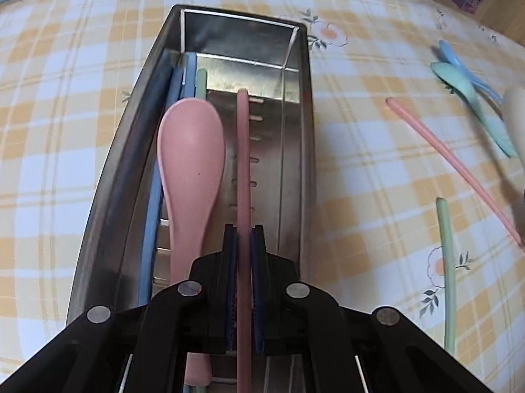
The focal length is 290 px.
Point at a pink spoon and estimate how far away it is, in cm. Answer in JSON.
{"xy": [190, 165], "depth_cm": 15.1}
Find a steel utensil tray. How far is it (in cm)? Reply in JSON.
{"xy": [295, 136], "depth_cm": 15.9}
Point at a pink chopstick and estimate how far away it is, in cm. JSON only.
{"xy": [243, 165], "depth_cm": 15.0}
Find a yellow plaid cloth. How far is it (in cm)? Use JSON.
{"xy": [6, 126], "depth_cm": 16.6}
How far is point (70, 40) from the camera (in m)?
0.21
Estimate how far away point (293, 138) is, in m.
0.16
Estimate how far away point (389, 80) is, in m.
0.24
